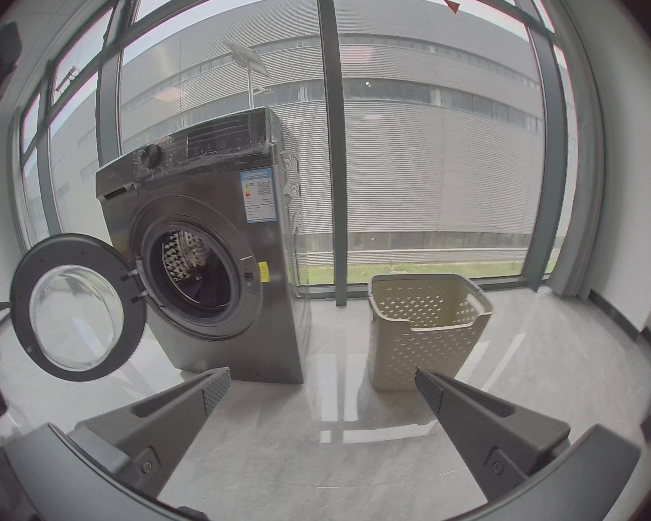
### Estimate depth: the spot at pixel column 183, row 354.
24.1 in

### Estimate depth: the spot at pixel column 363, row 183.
37.6 in

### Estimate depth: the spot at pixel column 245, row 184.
15.0 in

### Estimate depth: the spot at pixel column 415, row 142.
34.1 in

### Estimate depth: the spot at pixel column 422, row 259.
44.5 in

